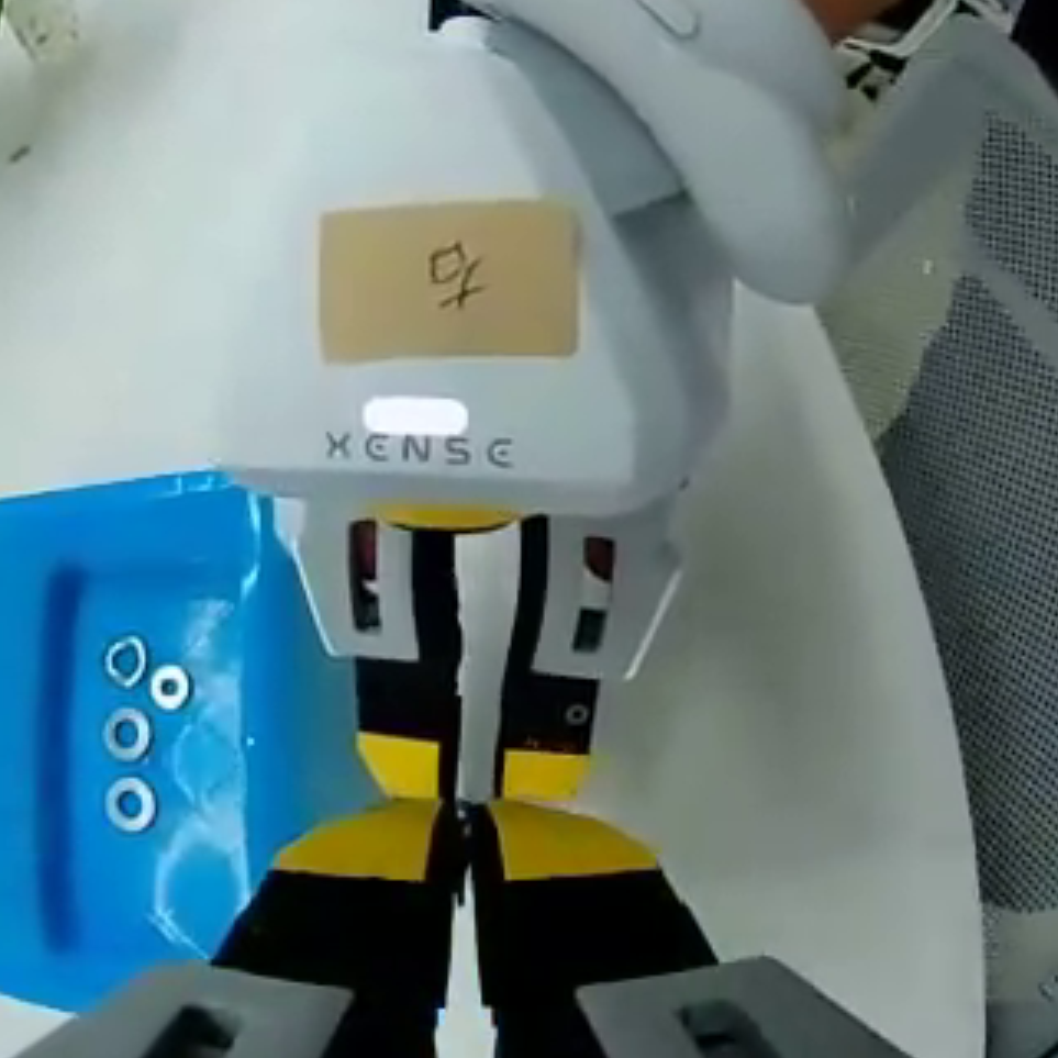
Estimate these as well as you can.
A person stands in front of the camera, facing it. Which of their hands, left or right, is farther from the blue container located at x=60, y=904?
Left.

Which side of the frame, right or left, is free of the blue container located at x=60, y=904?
Right.

